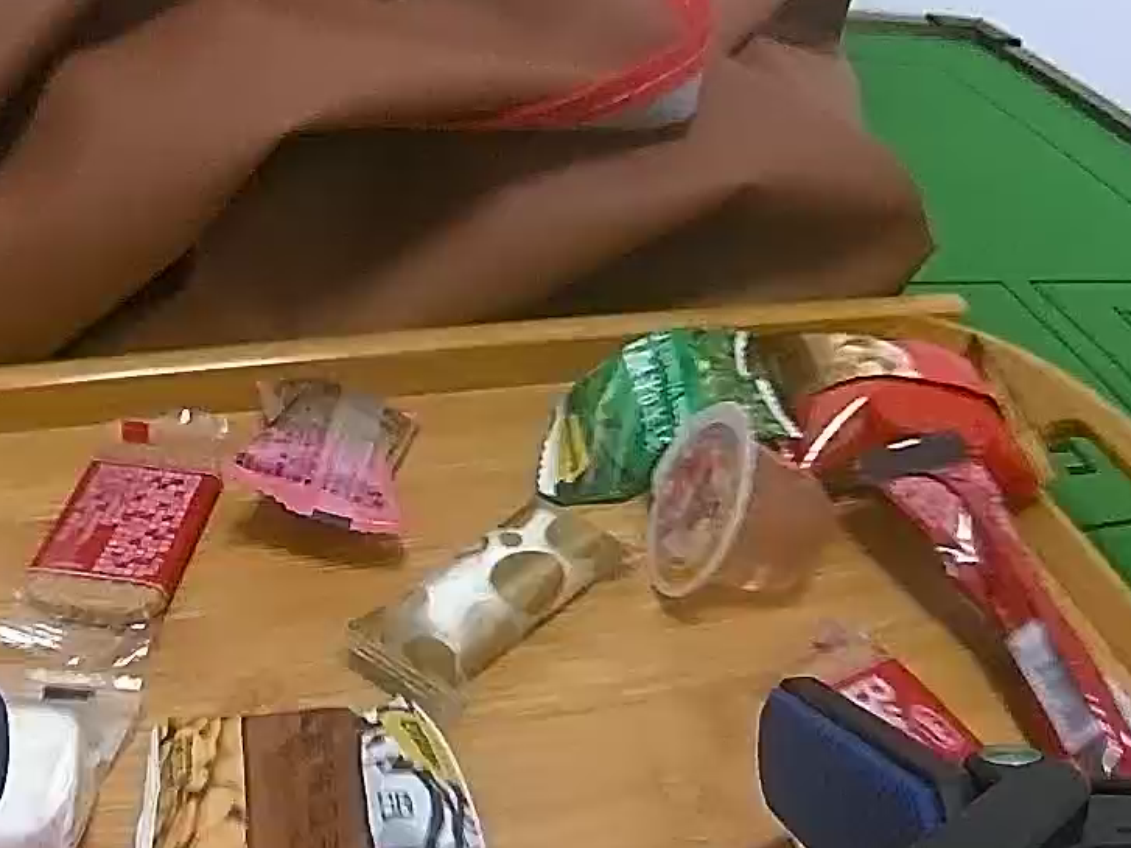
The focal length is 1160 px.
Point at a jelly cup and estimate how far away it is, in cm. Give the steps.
Position in the image: (724, 504)
Edge pixels: (657, 595), (788, 459)
Apparent size = sqrt((788 - 657)**2 + (595 - 459)**2) = 189 px
Actual size ~ 4.5 cm
Depth = focal length * actual size / apparent size = 1160 * 4.5 / 189 = 27.6 cm
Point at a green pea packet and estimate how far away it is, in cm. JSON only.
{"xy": [647, 403], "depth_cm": 30.5}
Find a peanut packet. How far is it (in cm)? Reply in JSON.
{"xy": [296, 822], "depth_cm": 20.5}
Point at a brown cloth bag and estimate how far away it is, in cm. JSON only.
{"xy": [305, 125], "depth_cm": 29.5}
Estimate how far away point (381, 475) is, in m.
0.284
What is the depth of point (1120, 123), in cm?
64.1
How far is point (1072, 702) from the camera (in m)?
0.221
